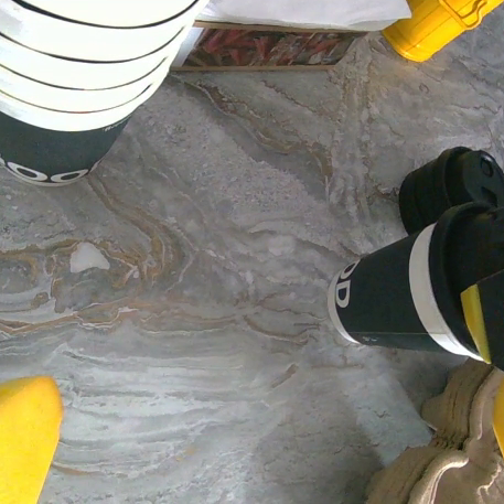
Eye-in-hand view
Which appears later when sweeping across the photo from right to left, the black cup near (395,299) or the black lid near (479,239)?
A. the black lid
B. the black cup
B
Which side of the black lid, right or left, should a spoon go if it must sit between the black lid and the black cup in the picture?
A. right
B. left
B
